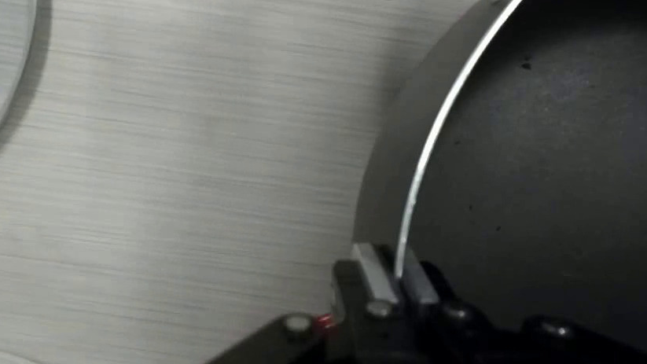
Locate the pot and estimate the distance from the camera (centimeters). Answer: x=604, y=172, 22.3 centimetres
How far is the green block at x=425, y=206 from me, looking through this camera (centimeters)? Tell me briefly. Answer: This photo doesn't show any green block.
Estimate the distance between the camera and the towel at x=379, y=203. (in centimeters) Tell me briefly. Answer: I don't see the towel anywhere in the frame.
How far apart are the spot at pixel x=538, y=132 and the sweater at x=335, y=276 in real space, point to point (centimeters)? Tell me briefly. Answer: I can't find the sweater in this picture.
